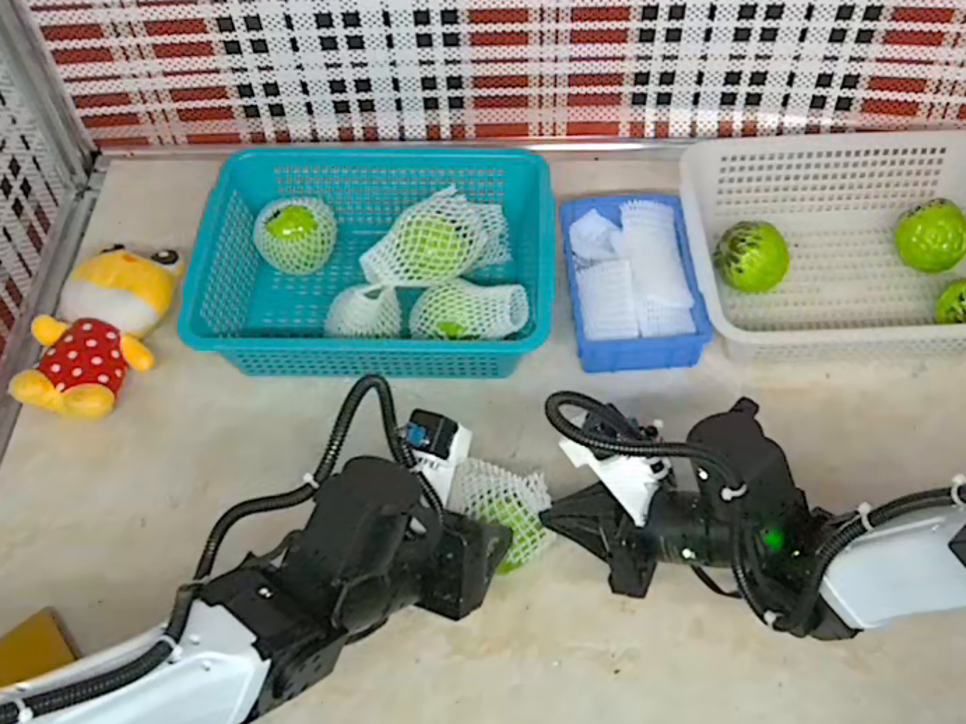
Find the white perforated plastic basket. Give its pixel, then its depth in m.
(868, 292), 1.098 m
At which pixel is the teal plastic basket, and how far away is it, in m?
(382, 260), 1.000 m
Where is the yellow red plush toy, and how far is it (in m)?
(122, 292), 1.014 m
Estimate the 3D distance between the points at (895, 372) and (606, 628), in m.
0.402
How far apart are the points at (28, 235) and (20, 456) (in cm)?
30.0
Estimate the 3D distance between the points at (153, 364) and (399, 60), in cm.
44.0
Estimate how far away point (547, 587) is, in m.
0.897
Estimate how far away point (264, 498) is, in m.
0.676
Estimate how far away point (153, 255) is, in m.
1.067
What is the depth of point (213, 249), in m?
1.026
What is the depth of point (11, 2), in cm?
108.1
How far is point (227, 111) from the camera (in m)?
1.248
